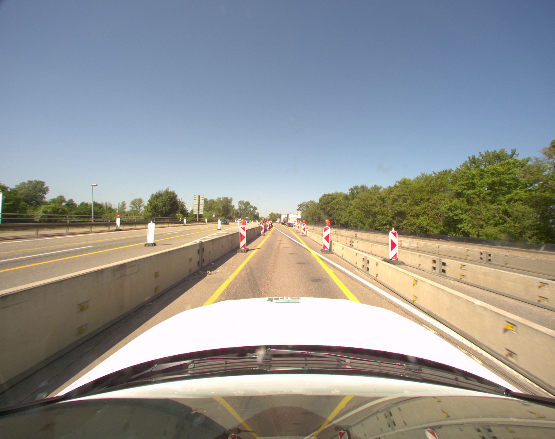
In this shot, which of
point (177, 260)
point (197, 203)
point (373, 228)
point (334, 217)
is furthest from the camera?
point (334, 217)

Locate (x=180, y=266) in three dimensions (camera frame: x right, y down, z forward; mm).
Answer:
(-2437, 1142, 5008)

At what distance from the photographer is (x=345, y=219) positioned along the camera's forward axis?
47411 mm

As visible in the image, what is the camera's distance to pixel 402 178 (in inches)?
1357

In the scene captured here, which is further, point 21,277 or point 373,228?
point 373,228

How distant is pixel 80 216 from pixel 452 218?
3333 centimetres

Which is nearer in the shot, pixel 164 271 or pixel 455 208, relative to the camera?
pixel 164 271

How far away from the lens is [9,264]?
638cm

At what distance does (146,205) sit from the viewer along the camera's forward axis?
3895 centimetres

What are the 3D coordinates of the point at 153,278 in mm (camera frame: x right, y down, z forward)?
(-2443, 1129, 3959)

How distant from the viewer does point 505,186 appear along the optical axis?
20.5 meters

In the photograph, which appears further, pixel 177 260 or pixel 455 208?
pixel 455 208

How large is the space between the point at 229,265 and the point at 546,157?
23306 millimetres

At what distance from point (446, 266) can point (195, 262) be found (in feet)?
23.2

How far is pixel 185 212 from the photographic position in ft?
176

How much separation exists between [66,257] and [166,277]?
19.9ft

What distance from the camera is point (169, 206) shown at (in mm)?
40587

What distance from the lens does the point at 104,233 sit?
16.8 metres

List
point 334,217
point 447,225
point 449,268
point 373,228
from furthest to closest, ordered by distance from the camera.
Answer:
point 334,217 > point 373,228 > point 447,225 > point 449,268

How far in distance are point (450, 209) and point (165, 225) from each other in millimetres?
38211

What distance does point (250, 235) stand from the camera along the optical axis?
15856mm

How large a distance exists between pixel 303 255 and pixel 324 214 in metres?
59.9

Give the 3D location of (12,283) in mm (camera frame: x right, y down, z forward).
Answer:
(-6053, 1456, 4670)
